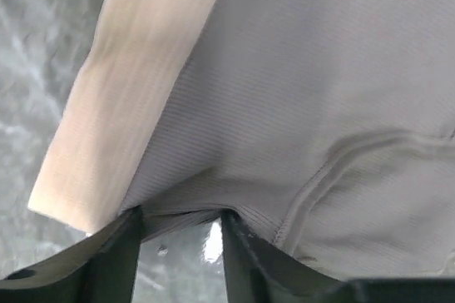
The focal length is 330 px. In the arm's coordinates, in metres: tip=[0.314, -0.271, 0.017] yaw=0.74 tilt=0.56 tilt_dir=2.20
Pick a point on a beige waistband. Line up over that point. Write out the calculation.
Beige waistband: at (155, 15)
Where the gripper would land: (180, 214)
Error right in the image ≈ -0.009 m
Error up in the image ≈ 0.082 m
Image right, in the arm's axes = (cos(yaw), sin(yaw)) = (cos(0.74), sin(0.74)) = (0.738, 0.674)
Image up, in the arm's axes = (-sin(yaw), cos(yaw)) = (-0.674, 0.738)
Move = error right * image right + error up * image up = -0.009 * (0.738, 0.674) + 0.082 * (-0.674, 0.738) = (-0.062, 0.054) m
Goal = tip + move = (0.314, -0.271) + (-0.062, 0.054) = (0.252, -0.217) m
Distance to move = sqrt((-0.062)^2 + 0.054^2) = 0.082 m
Lined up already (within 0.02 m)? 0.082 >= 0.02, so no
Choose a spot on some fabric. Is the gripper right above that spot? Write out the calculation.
Fabric: at (309, 117)
Where the gripper would land: (180, 214)
Error right in the image ≈ 0.055 m
Error up in the image ≈ 0.044 m
Image right, in the arm's axes = (cos(yaw), sin(yaw)) = (cos(0.74), sin(0.74)) = (0.738, 0.674)
Image up, in the arm's axes = (-sin(yaw), cos(yaw)) = (-0.674, 0.738)
Move = error right * image right + error up * image up = 0.055 * (0.738, 0.674) + 0.044 * (-0.674, 0.738) = (0.011, 0.070) m
Goal = tip + move = (0.314, -0.271) + (0.011, 0.070) = (0.325, -0.201) m
Distance to move = sqrt(0.011^2 + 0.070^2) = 0.071 m
Lined up (within 0.02 m)? 0.071 >= 0.02, so no
